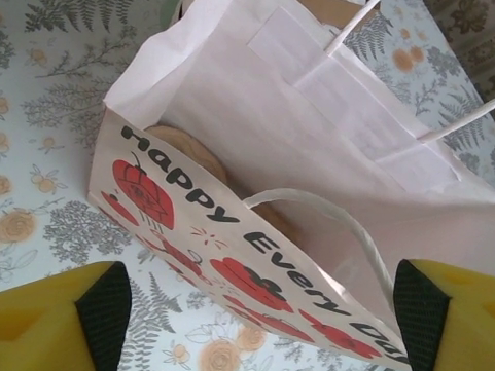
Input: How far is the fingertip position from the gift bag located at (261, 112)? Measure in centimetres.
Output: About 21.8 cm
